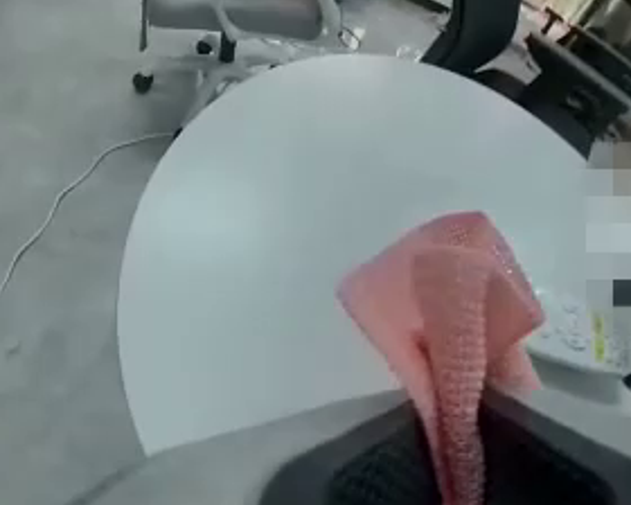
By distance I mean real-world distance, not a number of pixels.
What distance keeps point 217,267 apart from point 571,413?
0.524ft

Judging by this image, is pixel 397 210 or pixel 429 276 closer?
pixel 429 276

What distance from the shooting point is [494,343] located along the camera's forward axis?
0.09 metres

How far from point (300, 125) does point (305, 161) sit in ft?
0.11

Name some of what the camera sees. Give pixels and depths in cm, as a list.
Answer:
- pink cloth (454, 330): 9.4 cm

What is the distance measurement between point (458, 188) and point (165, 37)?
1.49 metres

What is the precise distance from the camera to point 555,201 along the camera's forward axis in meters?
0.29

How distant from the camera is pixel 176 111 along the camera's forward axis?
1137mm

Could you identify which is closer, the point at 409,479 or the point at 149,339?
the point at 409,479

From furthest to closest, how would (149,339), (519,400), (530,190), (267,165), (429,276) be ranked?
1. (530,190)
2. (267,165)
3. (149,339)
4. (429,276)
5. (519,400)

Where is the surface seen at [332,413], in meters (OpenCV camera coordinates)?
(0.002, 0.042, 0.089)

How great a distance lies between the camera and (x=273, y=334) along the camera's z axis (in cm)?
16.8

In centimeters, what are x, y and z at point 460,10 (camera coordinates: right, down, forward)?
(29.7, -57.8, 64.2)

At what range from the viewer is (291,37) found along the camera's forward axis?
0.86 metres

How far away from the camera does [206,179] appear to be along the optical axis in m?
0.20

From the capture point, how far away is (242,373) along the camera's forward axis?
155mm

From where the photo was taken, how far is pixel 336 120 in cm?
25.6

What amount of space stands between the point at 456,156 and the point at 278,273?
0.19 metres
